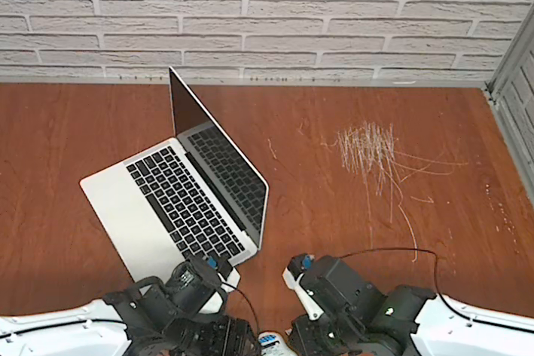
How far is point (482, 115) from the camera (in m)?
1.194
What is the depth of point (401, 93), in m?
1.233
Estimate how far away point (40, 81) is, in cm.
125.3
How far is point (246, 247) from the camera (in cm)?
96.3
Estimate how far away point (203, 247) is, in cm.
96.7
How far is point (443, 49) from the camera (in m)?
1.201
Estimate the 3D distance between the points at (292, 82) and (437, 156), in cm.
35.5
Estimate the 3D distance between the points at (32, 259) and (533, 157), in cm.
102.8
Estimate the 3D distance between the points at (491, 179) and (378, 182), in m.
0.227
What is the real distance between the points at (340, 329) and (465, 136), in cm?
62.1
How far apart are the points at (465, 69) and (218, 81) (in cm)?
56.4
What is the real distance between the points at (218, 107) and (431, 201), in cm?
47.4
